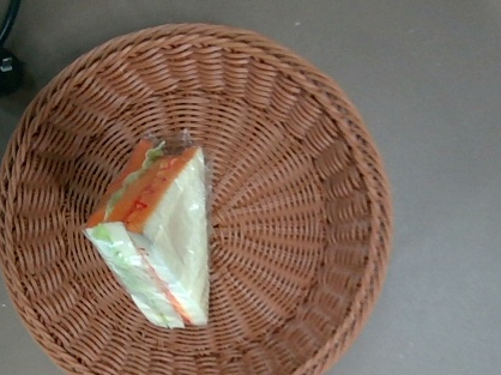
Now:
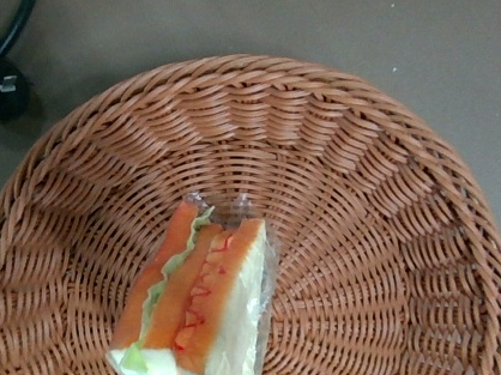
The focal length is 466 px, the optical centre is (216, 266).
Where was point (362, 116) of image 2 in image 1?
[261, 61]
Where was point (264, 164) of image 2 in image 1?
[202, 107]
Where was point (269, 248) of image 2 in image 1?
[203, 167]
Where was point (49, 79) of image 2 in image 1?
[37, 59]
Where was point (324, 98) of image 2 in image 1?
[231, 50]
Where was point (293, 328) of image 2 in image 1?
[234, 231]
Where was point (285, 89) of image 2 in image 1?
[203, 46]
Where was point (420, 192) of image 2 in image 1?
[314, 114]
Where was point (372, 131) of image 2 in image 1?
[271, 71]
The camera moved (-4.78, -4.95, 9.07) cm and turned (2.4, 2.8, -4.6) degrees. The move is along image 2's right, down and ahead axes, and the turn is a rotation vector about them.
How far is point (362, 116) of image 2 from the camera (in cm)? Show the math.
Match in image 1: (261, 61)
Lens distortion: small
Without the rotation = (261, 61) rotated by (-2.4, -2.8, 4.6) degrees = (253, 88)
Disparity in x = 253 - 362 = -109 px
Pixels from centre = 253 - 216 = 37 px
Depth = (focal length * move right - pixels from centre * move ahead) / disparity = (466 * (-4.78) - 37 * 9.07) / (-109) = (-2227.48 - 335.59) / (-109) = -2563.07 / (-109) = 23.5 cm
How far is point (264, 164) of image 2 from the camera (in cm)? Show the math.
Match in image 1: (202, 107)
Lens distortion: small
Without the rotation = (202, 107) rotated by (-2.4, -2.8, 4.6) degrees = (191, 127)
Disparity in x = 191 - 264 = -73 px
Pixels from centre = 191 - 216 = -25 px
Depth = (focal length * move right - pixels from centre * move ahead) / disparity = (466 * (-4.78) - (-25) * 9.07) / (-73) = (-2227.48 - (-226.75)) / (-73) = -2000.73 / (-73) = 27.4 cm
